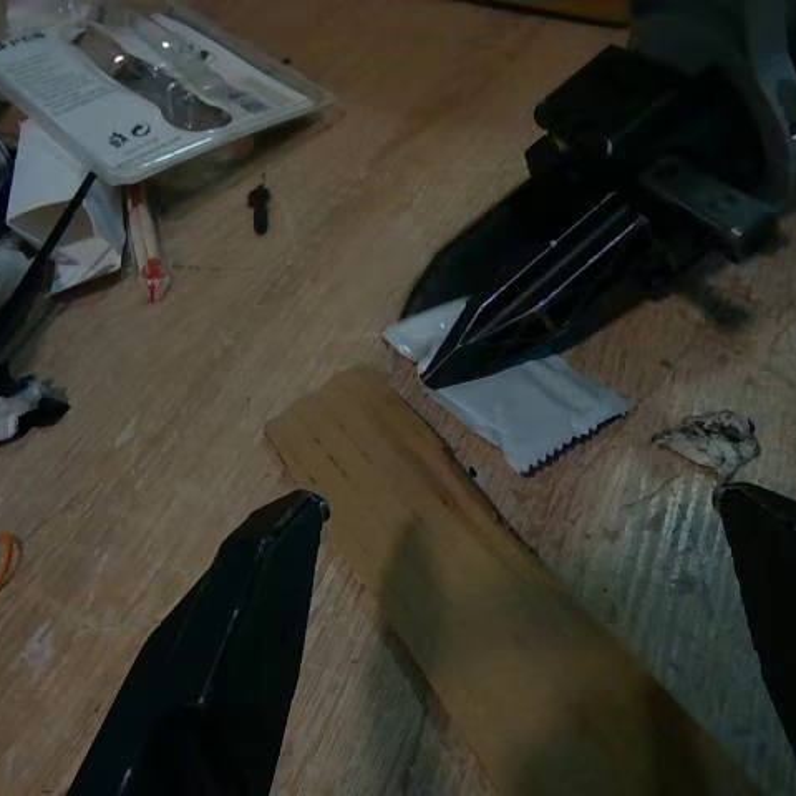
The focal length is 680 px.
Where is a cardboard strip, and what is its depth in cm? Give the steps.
Location: (456, 564)
Endpoints: (428, 687), (552, 575)
Span in the image = √((552 − 428)² + (687 − 575)²) = 167 px
Actual span ≈ 3.9 cm
Depth = focal length × actual span / span in the image = 680 × 3.9 / 167 = 15.9 cm
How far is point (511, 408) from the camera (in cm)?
19.9
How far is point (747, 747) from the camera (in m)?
0.139
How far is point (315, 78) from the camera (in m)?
0.362
